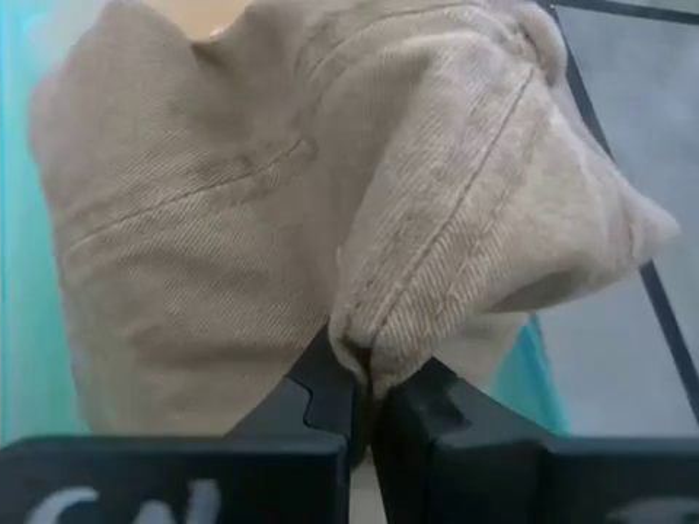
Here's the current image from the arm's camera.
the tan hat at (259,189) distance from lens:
5 inches
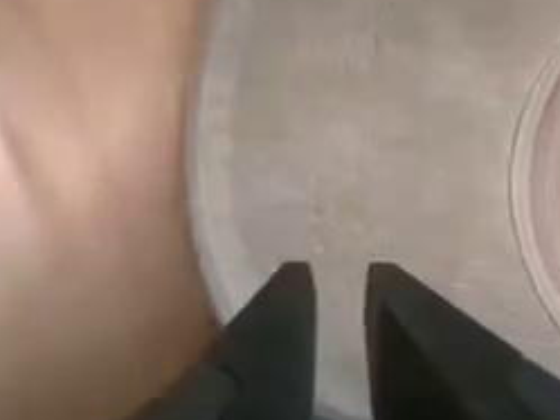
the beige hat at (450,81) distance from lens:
6 inches
